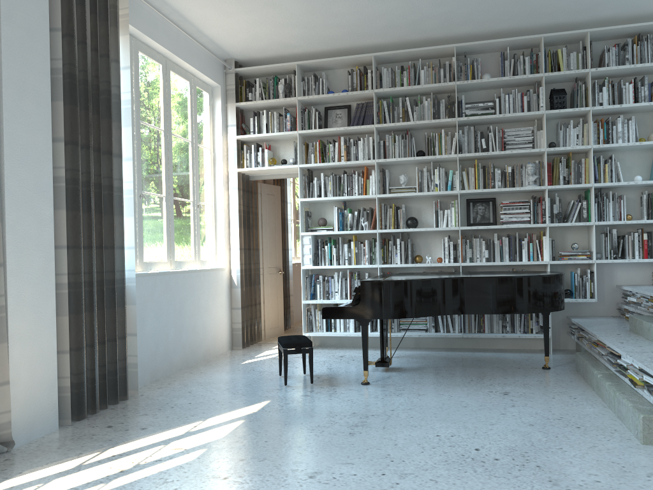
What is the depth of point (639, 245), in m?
5.514
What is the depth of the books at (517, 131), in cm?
577.6
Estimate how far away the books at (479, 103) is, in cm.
587.9
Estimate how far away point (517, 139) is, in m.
5.774
